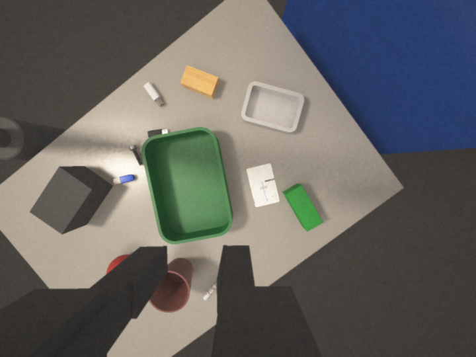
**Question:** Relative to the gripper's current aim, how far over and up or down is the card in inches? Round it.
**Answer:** Right: 3in, up: 0in.

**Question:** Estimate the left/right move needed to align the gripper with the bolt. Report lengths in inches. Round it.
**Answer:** Left: 8in.

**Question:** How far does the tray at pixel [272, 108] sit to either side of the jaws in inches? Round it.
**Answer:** Right: 4in.

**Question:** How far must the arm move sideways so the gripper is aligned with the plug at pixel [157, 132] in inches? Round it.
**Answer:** Left: 6in.

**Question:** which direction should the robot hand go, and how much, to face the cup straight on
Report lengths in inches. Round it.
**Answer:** Left: 4in, down: 8in.

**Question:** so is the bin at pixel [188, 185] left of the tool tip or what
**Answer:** Yes.

